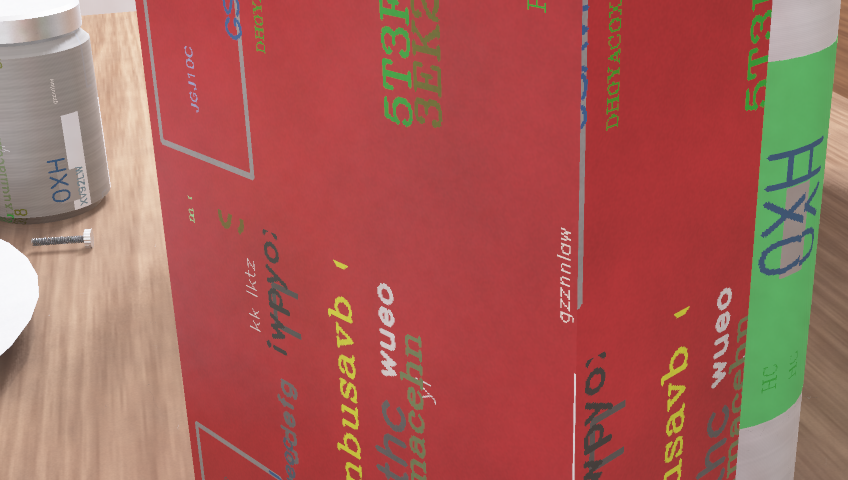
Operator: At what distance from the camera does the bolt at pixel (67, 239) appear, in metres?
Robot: 0.602 meters
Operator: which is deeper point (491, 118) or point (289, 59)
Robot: Point (289, 59)
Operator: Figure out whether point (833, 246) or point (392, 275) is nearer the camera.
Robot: Point (392, 275)
